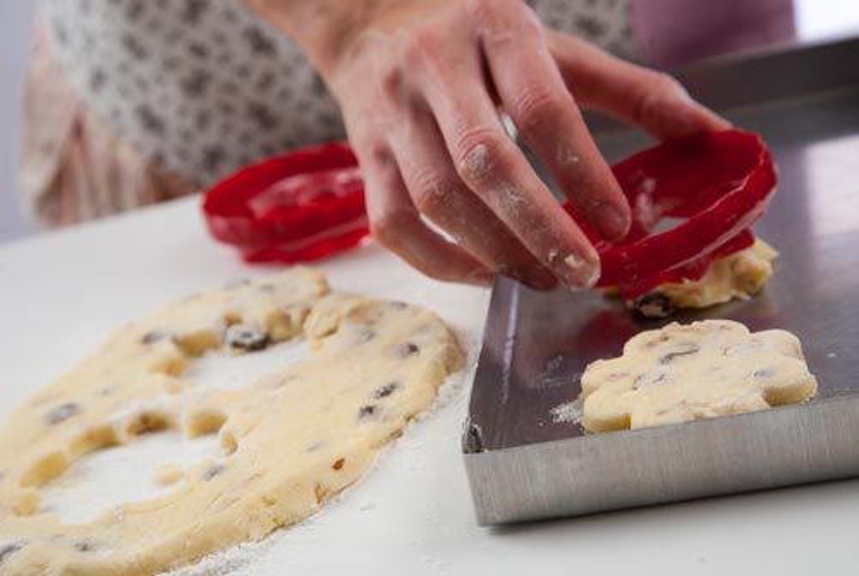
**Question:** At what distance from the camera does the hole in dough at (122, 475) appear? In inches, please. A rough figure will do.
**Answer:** 26

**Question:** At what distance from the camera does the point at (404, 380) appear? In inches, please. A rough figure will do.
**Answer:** 26

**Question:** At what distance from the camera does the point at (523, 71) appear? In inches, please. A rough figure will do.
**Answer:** 27

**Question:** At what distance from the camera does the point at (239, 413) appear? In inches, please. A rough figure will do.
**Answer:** 27

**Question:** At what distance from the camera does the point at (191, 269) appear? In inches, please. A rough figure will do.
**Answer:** 34

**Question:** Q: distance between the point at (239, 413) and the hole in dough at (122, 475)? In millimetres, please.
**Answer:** 43

